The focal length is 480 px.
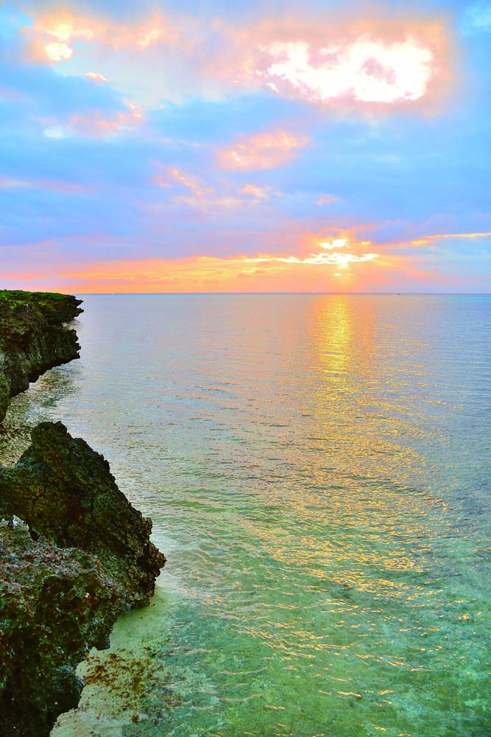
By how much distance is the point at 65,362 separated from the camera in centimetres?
4325

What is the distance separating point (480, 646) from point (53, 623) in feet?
25.6

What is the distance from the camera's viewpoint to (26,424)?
22.8 metres

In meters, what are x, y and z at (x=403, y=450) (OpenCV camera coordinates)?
(6.96, 3.63, 21.11)

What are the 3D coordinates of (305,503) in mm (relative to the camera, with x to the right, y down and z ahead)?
(1971, 4410, 15602)

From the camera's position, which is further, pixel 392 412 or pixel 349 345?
pixel 349 345

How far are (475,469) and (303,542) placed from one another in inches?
373

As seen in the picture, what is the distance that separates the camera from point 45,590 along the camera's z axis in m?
5.80

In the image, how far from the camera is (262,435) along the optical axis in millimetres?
23391

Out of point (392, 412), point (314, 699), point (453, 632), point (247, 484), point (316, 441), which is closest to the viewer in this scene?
point (314, 699)

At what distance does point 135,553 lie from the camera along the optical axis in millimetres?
10227

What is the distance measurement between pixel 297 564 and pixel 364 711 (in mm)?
4415

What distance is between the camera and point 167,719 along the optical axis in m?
7.19

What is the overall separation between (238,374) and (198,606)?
31024mm

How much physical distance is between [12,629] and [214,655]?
4482 mm

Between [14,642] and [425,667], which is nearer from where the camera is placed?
[14,642]

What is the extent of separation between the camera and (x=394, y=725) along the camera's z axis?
23.9ft

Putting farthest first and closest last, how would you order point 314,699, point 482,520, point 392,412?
point 392,412 > point 482,520 > point 314,699

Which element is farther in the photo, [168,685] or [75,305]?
[75,305]

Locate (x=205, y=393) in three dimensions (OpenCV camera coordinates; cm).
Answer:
(-273, 170, 3288)

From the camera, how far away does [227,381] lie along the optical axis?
37.3 meters

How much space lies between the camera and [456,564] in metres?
11.9

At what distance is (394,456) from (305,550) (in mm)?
9167
